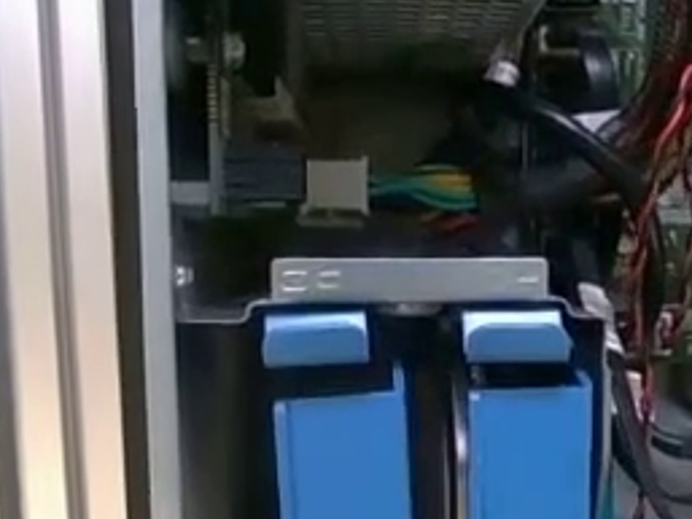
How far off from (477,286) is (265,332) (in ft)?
0.112

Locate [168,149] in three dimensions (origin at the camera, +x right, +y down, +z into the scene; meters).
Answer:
(-0.025, -0.015, 0.160)

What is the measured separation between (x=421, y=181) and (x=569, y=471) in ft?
0.291

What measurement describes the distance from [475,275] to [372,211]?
6.4 cm

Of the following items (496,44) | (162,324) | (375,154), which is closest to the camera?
(162,324)

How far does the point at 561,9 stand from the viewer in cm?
29.9

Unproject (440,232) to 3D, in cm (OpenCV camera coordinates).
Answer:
(2.2, -0.6, 24.9)

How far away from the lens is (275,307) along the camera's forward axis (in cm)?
17.1

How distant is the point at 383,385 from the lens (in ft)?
0.562

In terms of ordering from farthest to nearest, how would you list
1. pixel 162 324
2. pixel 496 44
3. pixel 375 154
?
pixel 375 154
pixel 496 44
pixel 162 324

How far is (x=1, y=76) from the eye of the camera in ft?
1.041

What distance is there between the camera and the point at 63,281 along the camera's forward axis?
31.6 centimetres

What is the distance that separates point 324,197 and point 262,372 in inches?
2.31

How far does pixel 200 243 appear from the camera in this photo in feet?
0.583

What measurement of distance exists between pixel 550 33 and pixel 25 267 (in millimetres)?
161

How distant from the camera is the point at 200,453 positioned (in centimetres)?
17.3

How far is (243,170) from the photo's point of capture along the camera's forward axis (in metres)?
0.185

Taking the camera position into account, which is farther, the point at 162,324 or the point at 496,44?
the point at 496,44

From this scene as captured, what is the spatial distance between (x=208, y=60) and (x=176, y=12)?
16mm

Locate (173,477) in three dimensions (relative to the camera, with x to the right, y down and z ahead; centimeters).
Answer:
(-2.5, 3.2, 15.7)

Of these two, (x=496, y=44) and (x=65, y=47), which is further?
(x=65, y=47)

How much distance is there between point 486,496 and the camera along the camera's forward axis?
16.9 cm

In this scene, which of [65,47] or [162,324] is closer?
[162,324]
